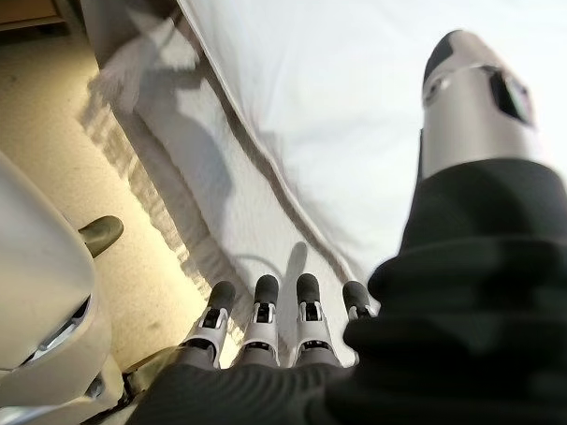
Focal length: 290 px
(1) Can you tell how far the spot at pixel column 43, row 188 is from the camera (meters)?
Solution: Depth: 0.669 meters.
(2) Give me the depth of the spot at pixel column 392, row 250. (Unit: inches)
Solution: Approximately 11.3 inches.
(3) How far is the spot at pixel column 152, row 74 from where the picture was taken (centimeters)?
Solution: The camera is 30.8 centimeters from the spot at pixel column 152, row 74.
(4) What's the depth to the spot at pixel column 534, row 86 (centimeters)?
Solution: Somewhere near 34.7 centimeters.
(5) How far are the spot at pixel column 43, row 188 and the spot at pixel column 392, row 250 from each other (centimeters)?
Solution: ~76.6 centimeters
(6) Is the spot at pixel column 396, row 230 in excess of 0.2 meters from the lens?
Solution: yes
